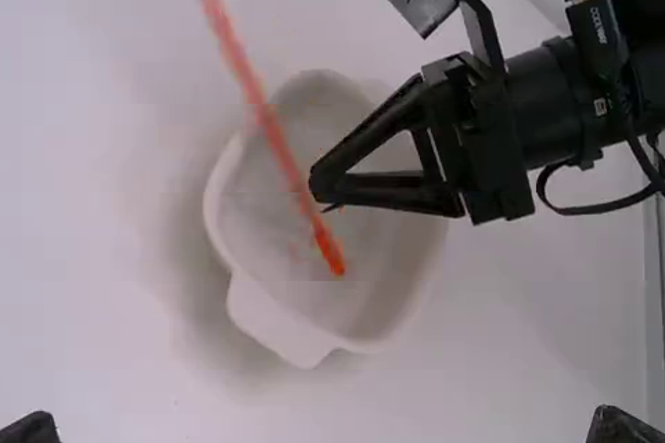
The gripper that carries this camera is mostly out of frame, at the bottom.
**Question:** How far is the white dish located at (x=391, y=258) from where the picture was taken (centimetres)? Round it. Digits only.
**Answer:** 38

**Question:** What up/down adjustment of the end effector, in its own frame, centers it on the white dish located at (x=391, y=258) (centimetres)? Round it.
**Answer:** 10 down

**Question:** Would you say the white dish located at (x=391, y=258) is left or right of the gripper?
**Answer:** right

